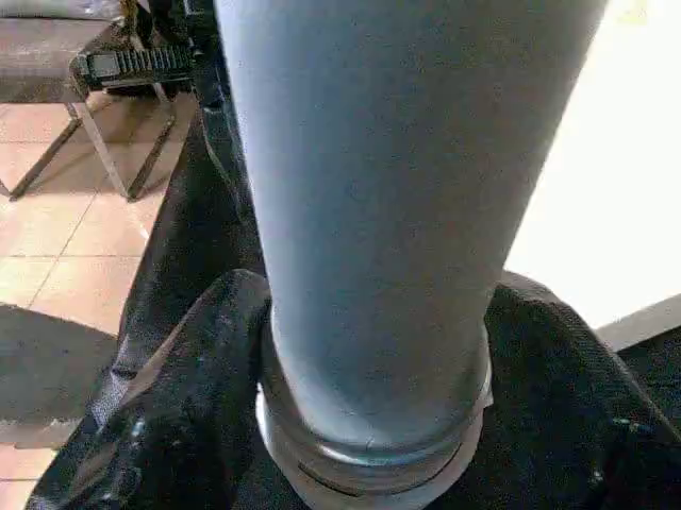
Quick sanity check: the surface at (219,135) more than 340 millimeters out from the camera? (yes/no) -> No
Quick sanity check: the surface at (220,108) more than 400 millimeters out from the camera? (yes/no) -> No
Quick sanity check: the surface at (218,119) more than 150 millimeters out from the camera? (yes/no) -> Yes
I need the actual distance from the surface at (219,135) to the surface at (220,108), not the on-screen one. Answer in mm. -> 13
